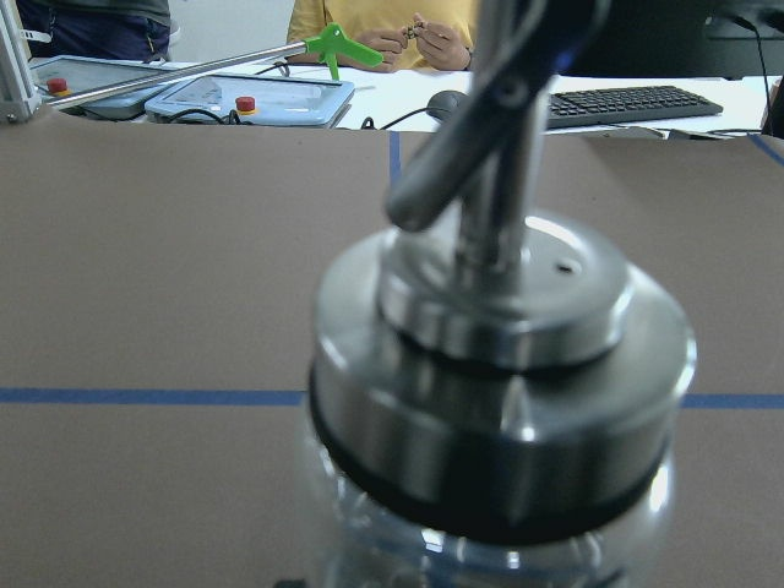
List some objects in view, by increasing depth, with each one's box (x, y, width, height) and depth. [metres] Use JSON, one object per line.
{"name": "silver metal rod", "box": [456, 0, 90, 272], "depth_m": 0.118}
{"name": "black monitor", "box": [561, 0, 223, 78], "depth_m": 0.685}
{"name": "red emergency stop button", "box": [235, 96, 22, 19], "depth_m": 0.849}
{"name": "red emergency stop button", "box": [47, 77, 23, 20], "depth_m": 0.909}
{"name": "black computer mouse", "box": [426, 89, 41, 32], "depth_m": 0.959}
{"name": "black keyboard", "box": [548, 86, 175, 43], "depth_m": 1.010}
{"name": "green plastic clamp", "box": [303, 23, 80, 58], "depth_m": 1.018}

